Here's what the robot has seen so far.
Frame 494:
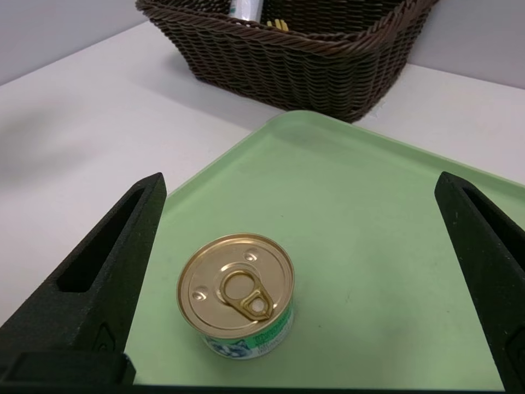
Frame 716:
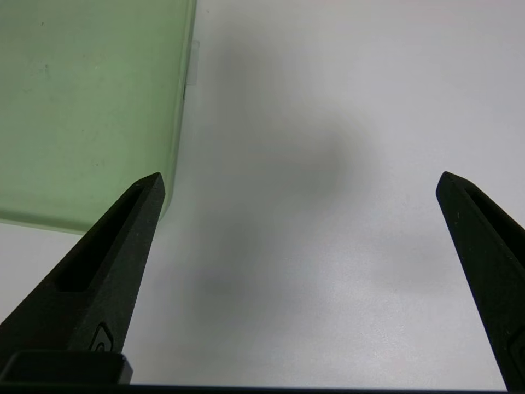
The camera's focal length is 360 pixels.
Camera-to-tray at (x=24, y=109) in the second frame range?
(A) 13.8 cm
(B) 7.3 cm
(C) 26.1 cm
C
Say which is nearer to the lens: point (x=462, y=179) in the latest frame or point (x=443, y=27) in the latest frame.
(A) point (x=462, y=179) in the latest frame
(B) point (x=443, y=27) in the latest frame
A
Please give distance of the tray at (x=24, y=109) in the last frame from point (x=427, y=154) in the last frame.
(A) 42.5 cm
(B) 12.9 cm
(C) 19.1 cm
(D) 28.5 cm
D
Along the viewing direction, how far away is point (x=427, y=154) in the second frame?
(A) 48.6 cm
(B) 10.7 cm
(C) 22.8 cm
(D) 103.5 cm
C
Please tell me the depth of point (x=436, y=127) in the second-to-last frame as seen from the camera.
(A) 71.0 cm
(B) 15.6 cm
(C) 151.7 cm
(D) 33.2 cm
D
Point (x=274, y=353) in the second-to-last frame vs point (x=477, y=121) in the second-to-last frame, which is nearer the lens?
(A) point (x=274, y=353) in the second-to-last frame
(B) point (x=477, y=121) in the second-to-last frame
A
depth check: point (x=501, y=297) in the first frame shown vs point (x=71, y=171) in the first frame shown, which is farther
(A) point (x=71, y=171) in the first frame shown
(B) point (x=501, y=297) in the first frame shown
A
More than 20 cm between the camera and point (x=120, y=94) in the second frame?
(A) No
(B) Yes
B
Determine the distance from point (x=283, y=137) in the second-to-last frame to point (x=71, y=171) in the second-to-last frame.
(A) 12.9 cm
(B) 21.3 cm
B
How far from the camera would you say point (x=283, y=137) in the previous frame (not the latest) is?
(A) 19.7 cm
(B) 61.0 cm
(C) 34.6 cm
C
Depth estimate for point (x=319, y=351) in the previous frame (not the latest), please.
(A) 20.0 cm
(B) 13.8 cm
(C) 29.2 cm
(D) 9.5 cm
A
